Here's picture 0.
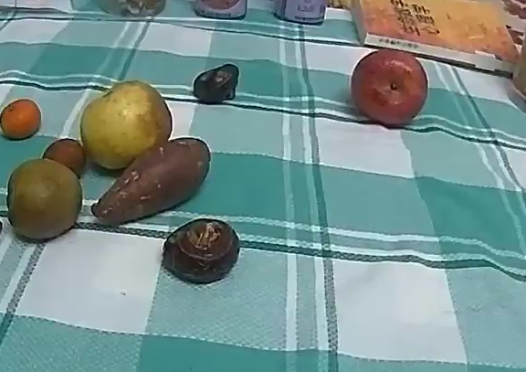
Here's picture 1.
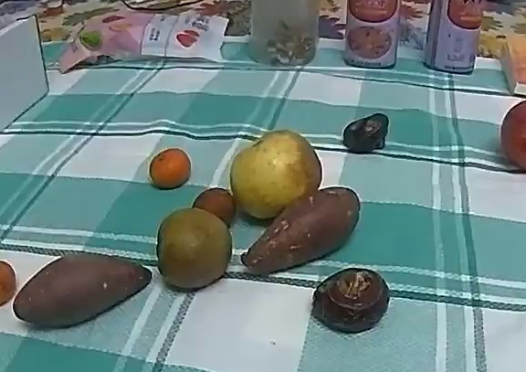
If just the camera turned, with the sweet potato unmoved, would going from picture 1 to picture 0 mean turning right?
yes
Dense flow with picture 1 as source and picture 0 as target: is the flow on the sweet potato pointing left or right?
left
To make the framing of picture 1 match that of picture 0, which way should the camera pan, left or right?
right
